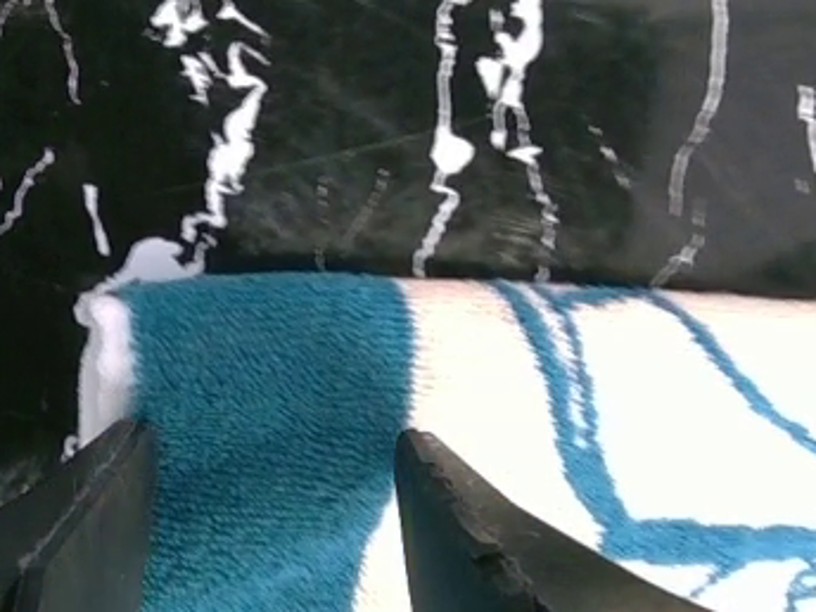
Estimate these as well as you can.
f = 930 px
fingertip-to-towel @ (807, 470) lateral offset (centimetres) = right 11.0
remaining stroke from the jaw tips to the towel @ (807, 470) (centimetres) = 2.0
